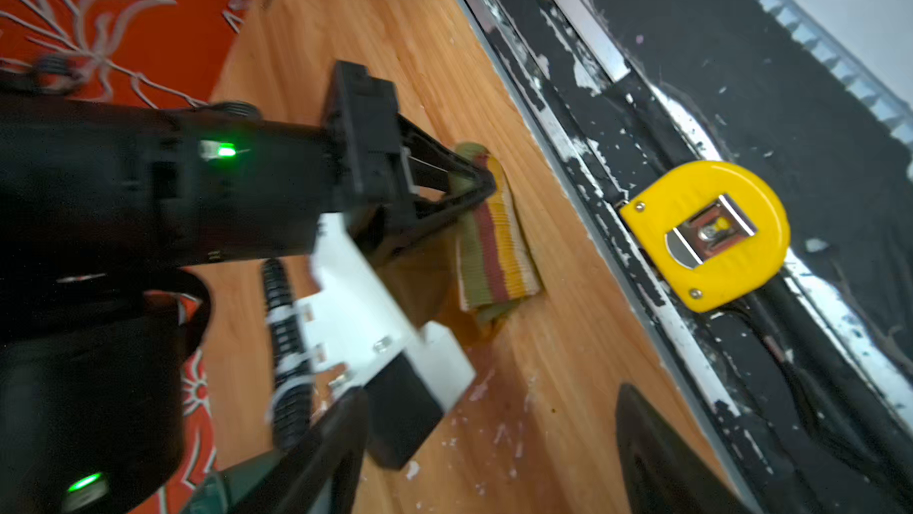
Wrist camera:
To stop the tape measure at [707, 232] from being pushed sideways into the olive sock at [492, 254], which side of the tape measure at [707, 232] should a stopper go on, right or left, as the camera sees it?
left
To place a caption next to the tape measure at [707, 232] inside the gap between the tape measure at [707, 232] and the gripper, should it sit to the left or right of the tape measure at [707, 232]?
left
